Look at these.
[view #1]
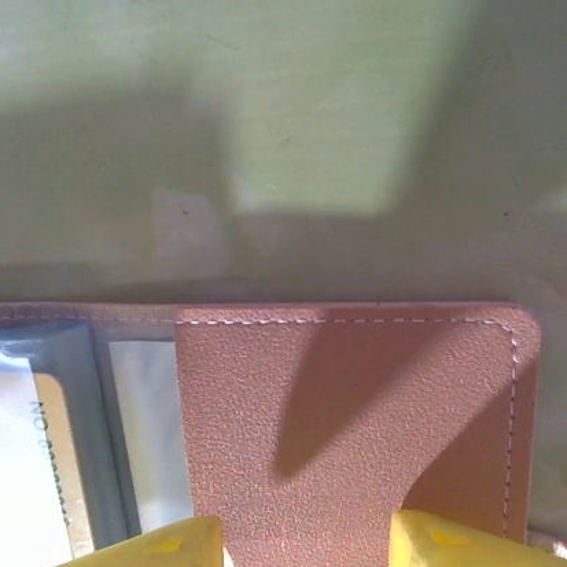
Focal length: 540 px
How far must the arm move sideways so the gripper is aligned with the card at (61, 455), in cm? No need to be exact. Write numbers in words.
Four centimetres left

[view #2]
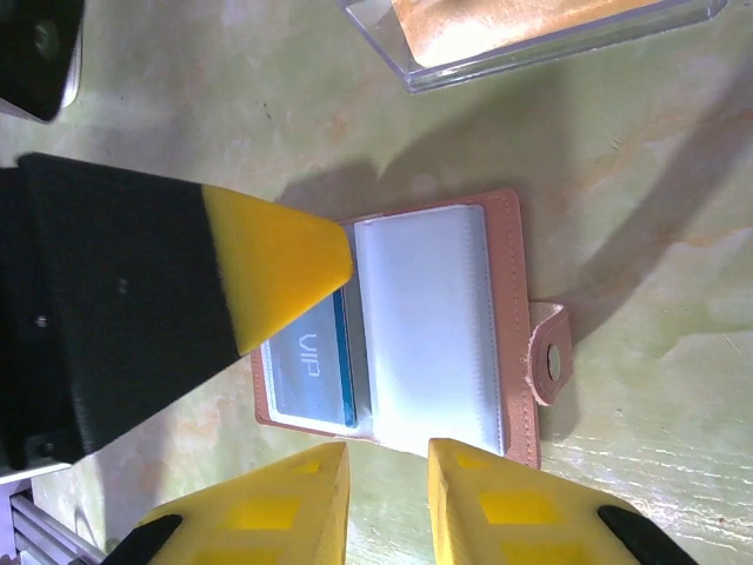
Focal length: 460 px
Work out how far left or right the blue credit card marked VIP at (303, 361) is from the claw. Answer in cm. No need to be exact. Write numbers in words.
Four centimetres left

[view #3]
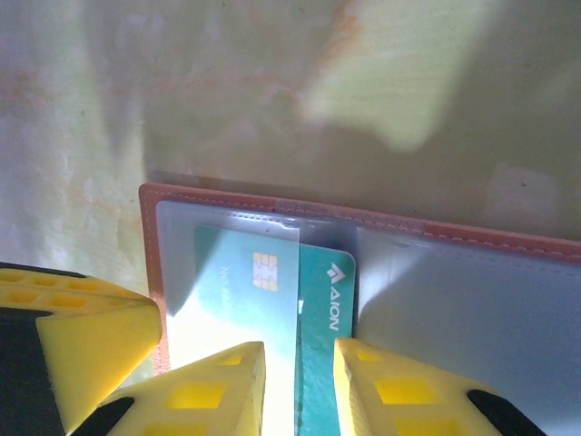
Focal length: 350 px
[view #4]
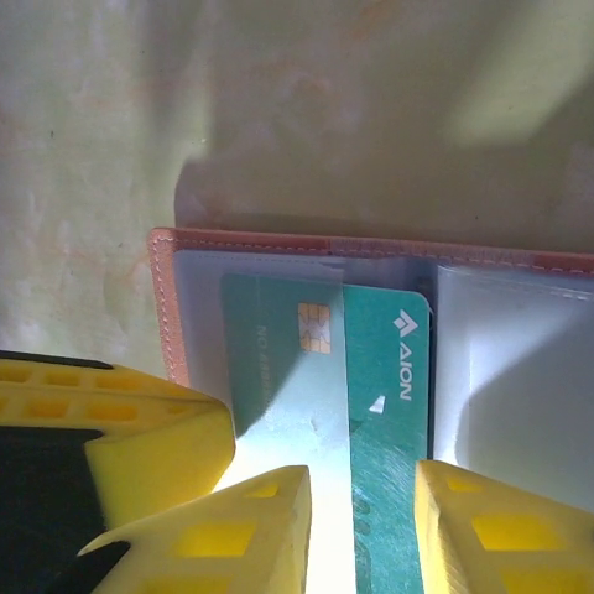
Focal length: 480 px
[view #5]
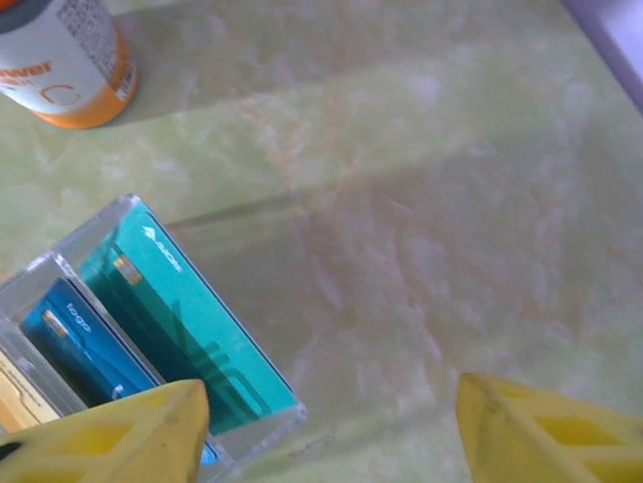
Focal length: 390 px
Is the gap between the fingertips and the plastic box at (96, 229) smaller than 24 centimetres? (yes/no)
Yes

